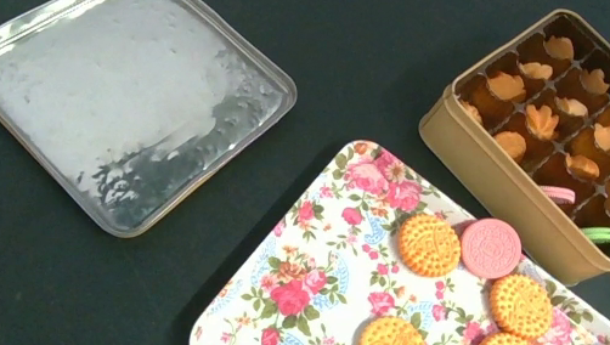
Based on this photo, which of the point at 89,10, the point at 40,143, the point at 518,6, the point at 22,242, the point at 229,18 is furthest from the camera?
the point at 518,6

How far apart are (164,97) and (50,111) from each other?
0.264 feet

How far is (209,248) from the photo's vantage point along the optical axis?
0.358 metres

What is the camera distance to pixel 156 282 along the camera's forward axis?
0.339 metres

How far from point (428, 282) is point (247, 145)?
0.545 feet

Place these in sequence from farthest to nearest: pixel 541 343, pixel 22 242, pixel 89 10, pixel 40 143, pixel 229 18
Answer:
pixel 229 18, pixel 89 10, pixel 541 343, pixel 40 143, pixel 22 242

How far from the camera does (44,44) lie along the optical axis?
394mm

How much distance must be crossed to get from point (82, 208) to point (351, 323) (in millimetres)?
197

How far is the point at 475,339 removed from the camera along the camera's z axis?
0.373 m

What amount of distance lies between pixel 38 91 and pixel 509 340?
14.87 inches

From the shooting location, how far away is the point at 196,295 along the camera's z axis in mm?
342

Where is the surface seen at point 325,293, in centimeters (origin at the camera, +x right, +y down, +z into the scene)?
(1.4, 8.3, 36.1)

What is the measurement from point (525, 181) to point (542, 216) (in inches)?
1.21

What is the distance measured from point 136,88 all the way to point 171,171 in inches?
2.94

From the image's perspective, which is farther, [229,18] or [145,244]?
[229,18]

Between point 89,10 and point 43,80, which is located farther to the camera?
point 89,10

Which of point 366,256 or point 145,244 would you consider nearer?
point 145,244

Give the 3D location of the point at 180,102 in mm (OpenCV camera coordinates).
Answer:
(-95, -53, 401)

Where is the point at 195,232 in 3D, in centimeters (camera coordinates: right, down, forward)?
(-7.6, 4.1, 36.1)

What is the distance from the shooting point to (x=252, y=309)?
0.344 metres

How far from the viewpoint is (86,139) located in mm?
369

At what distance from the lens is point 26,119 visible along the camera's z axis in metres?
0.364

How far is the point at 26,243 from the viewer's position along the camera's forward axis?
12.98 inches
